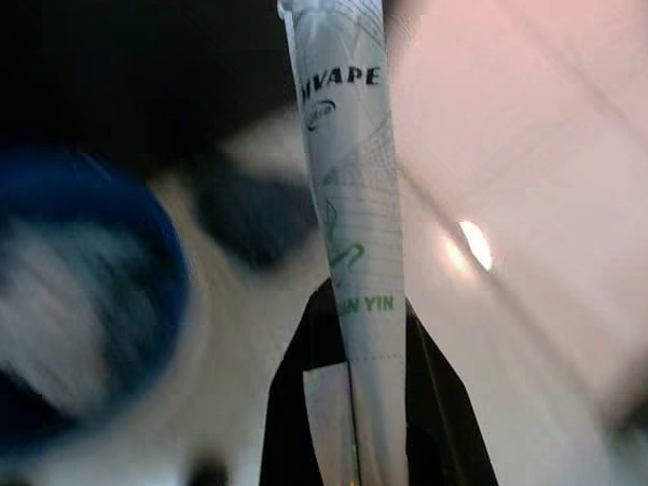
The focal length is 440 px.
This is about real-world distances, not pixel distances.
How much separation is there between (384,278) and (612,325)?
3.143ft

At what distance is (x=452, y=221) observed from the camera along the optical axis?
0.857 metres

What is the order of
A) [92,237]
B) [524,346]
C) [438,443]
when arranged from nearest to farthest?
1. [438,443]
2. [92,237]
3. [524,346]

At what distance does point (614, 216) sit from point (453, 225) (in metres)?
0.359

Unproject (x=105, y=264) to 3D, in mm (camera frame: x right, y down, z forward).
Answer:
(-291, 29, 576)

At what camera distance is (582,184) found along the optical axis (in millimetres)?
933

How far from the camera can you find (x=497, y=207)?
88.5 cm

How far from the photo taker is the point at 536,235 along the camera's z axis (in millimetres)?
875

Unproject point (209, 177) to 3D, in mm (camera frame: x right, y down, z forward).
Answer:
(-213, -123, 811)

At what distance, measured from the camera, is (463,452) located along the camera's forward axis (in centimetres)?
6.3

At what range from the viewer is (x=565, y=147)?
3.169 feet

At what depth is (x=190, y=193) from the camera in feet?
2.640

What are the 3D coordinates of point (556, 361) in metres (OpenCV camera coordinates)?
(0.422, 0.215, 0.802)

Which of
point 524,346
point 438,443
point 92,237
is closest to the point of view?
point 438,443

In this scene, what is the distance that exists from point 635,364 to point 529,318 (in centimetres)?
22.4

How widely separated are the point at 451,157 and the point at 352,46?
2.921ft

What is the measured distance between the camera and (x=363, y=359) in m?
0.066

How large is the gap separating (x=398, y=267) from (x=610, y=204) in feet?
3.421

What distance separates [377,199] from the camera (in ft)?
0.228

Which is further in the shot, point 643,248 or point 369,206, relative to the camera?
point 643,248

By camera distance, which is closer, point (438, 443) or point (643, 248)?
point (438, 443)
